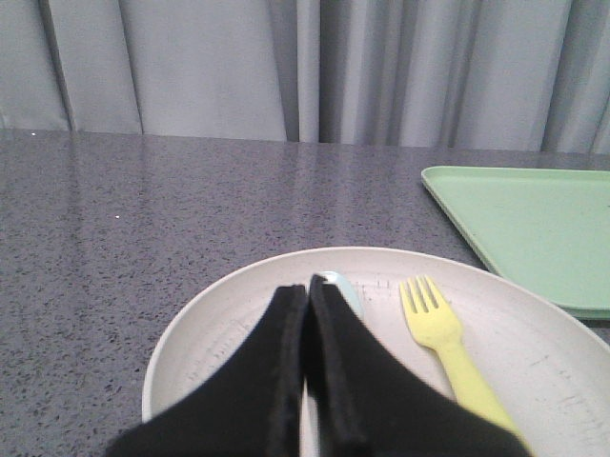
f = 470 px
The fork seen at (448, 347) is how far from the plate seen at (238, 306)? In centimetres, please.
10.9 cm.
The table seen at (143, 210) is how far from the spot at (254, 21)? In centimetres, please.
30.5 cm.
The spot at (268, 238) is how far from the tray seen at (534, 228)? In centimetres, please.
22.1 cm.
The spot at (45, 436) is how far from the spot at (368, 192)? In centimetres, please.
33.8 cm.
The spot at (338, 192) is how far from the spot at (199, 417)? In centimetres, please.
40.1 cm.
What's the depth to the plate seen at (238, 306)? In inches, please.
9.8 in.
